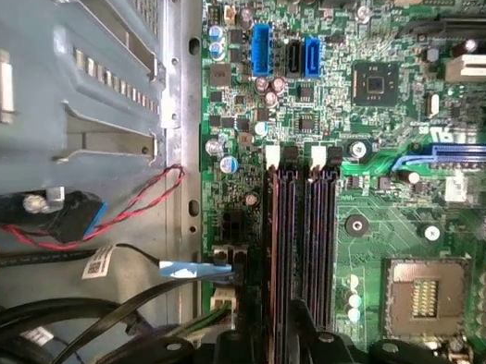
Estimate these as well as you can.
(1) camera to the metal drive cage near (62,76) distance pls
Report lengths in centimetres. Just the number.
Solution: 8.1
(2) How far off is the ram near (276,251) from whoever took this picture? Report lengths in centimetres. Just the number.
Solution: 17.7
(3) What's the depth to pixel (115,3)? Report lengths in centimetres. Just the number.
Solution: 11.7
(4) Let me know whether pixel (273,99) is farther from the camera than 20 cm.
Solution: No
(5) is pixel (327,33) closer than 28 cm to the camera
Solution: Yes
